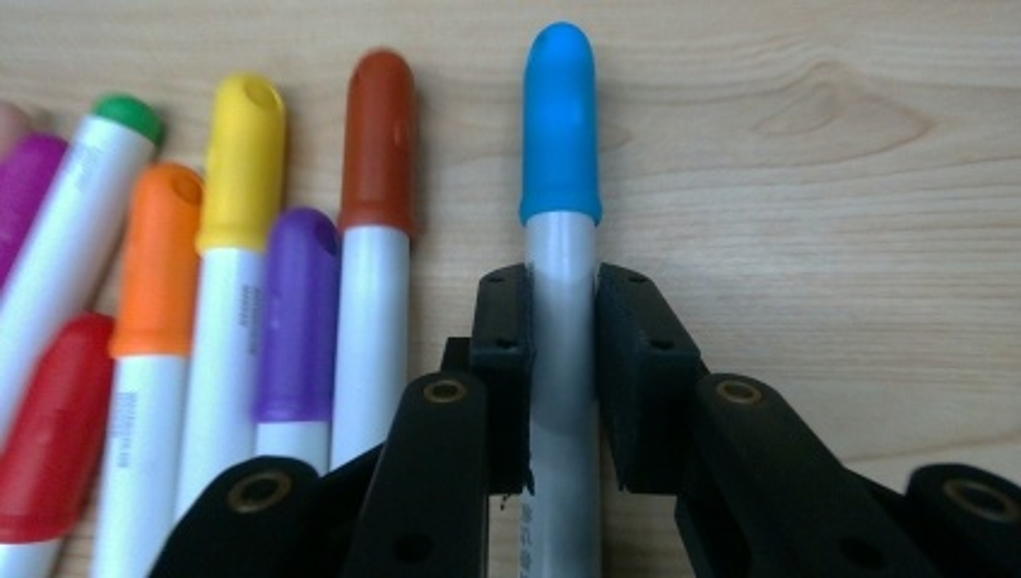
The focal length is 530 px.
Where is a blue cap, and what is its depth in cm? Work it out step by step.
Pixel: (562, 145)
Edges: (523, 122), (595, 122)
Apparent size = 595 - 523 = 72 px
Actual size: about 1.4 cm
Distance from the camera = focal length * actual size / apparent size = 530 * 1.4 / 72 = 10.3 cm
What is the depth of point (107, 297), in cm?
12.9
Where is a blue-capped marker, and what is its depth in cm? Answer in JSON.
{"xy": [562, 210], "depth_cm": 9.3}
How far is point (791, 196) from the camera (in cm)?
11.7
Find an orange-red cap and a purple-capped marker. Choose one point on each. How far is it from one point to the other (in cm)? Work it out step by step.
Orange-red cap: pixel (381, 90), depth: about 11.9 cm
Purple-capped marker: pixel (302, 258), depth: about 11.1 cm
Difference across the image: about 4.2 cm
Depth difference = 11.9 - 11.1 = 0.8 cm
Total distance = sqrt(difference across the image^2 + depth difference^2) = sqrt(4.2^2 + 0.8^2) = 4.3 cm
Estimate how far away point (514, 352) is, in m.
0.072
